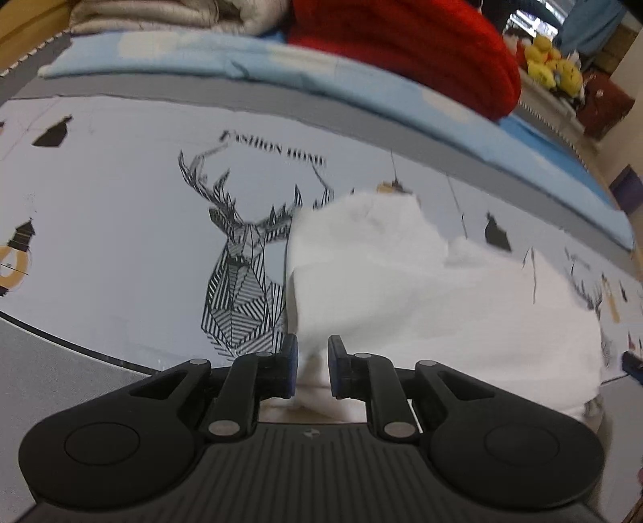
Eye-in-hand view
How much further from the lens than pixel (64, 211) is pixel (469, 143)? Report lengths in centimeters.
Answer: roughly 25.6 cm
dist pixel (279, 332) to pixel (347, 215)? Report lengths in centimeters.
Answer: roughly 12.3 cm
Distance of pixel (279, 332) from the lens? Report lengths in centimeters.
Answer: roughly 22.1 cm
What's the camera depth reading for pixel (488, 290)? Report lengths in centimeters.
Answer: roughly 30.6 cm
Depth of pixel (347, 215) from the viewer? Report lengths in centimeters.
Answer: roughly 27.1 cm
